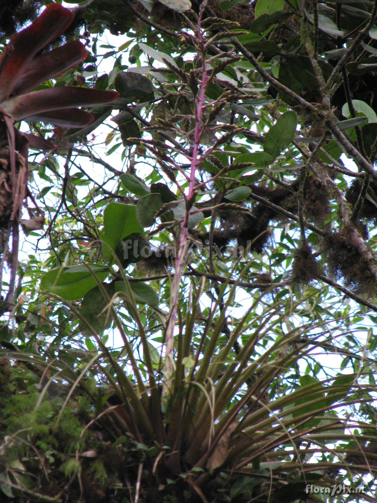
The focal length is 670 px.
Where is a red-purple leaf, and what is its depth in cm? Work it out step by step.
Location: (50, 65)
Opposite edges: (12, 90), (83, 45)
Span in the image = √((83 - 12)² + (90 - 45)²) = 84 px
Actual span ≈ 17.0 cm
Distance from the camera = focal length · actual span / span in the image = 670 · 17.0 / 84 = 135.6 cm
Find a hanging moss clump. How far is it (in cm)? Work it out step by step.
Location: (304, 265)
Opposite edges: (304, 284), (305, 243)
Span in the image = √((305 - 304)² + (284 - 243)²) = 41 px
Actual span ≈ 10.4 cm
Distance from the camera = focal length · actual span / span in the image = 670 · 10.4 / 41 = 170.0 cm
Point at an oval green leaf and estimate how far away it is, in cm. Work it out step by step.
Location: (73, 280)
Opposite edges: (41, 286), (108, 273)
Span in the image = √((108 - 41)² + (286 - 273)²) = 68 px
Actual span ≈ 14.9 cm
Distance from the camera = focal length · actual span / span in the image = 670 · 14.9 / 68 = 146.8 cm
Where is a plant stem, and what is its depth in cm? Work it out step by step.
Location: (189, 203)
Opposite edges: (165, 393), (204, 1)
Span in the image = √((204 - 165)² + (393 - 1)²) = 394 px
Actual span ≈ 76.6 cm
Distance from the camera = focal length · actual span / span in the image = 670 · 76.6 / 394 = 130.3 cm
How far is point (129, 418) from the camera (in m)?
1.17
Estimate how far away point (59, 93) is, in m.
1.33
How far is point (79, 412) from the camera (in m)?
1.15
